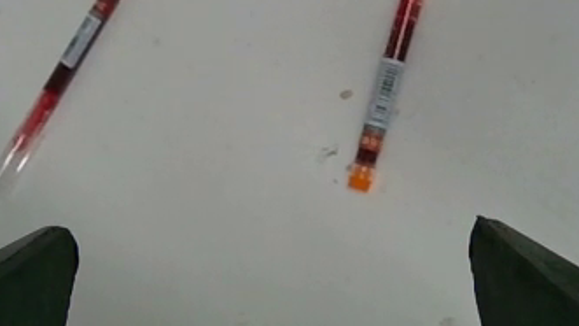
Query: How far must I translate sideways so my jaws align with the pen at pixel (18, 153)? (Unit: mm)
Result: left 147 mm
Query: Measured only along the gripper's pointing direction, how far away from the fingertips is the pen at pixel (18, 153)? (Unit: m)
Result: 0.162 m
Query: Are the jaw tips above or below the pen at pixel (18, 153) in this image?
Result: below
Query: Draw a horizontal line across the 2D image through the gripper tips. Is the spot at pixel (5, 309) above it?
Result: no
